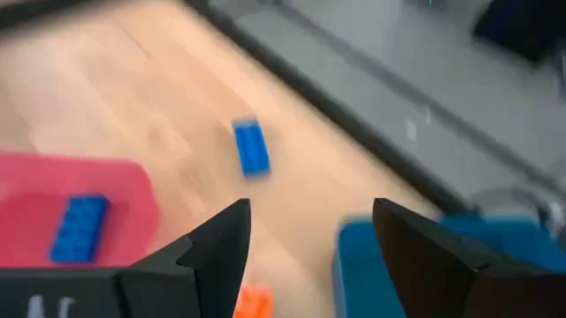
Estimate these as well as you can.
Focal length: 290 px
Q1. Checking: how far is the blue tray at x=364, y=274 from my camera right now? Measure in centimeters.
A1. 27.5 centimeters

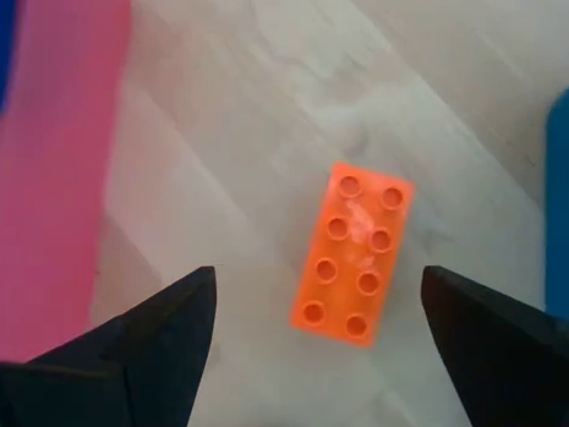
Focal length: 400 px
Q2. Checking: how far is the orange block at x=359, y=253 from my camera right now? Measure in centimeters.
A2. 14.5 centimeters

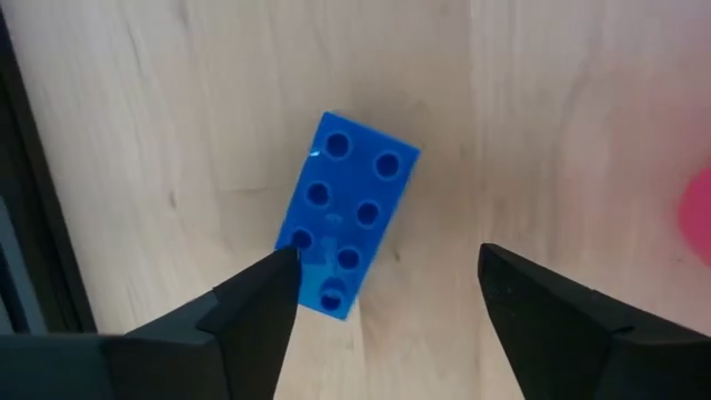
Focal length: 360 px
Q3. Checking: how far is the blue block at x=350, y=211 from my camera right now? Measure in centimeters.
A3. 10.8 centimeters

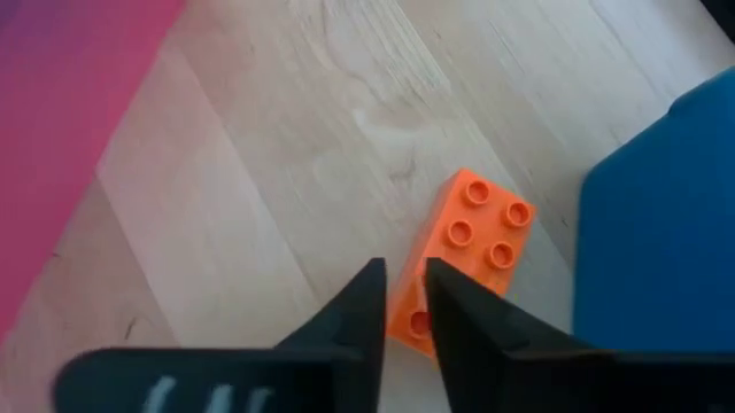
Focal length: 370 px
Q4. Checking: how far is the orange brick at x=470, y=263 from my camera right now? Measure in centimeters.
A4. 12.1 centimeters

